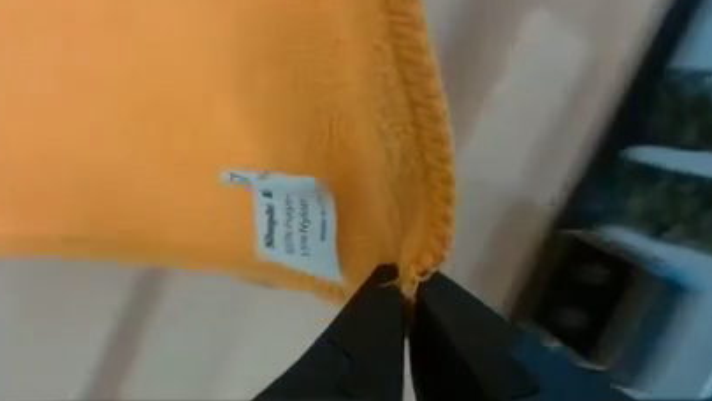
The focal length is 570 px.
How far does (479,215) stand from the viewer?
0.746 ft

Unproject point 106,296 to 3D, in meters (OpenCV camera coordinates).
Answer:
(-0.082, 0.031, 0.185)

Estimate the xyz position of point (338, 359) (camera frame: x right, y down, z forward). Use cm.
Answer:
(-0.2, 1.9, 6.8)

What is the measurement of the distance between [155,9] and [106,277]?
0.283 ft

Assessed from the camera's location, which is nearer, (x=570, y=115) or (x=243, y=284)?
(x=243, y=284)

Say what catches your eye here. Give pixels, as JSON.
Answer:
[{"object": "white tag", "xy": [296, 224]}]

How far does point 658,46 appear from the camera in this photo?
0.238 metres

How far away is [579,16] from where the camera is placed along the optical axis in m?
0.221

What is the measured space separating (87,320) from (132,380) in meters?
0.027

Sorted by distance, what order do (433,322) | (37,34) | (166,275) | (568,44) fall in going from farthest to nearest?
(568,44) → (166,275) → (37,34) → (433,322)

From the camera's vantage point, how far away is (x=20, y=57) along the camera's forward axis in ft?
0.528

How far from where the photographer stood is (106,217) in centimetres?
17.6

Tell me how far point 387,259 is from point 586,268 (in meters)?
0.131

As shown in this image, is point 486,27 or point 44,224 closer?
point 44,224

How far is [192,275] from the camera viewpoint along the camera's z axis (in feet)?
0.635

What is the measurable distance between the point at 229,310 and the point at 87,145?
0.241 feet

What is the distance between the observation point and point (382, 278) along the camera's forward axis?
0.098 m

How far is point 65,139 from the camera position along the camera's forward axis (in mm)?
168
